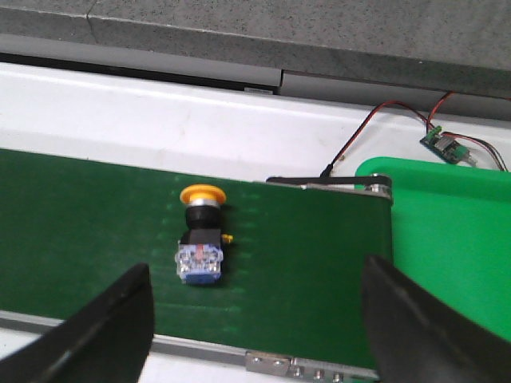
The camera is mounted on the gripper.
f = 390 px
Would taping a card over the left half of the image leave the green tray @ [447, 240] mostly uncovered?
Yes
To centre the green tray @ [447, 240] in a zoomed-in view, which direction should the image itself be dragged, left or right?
Left
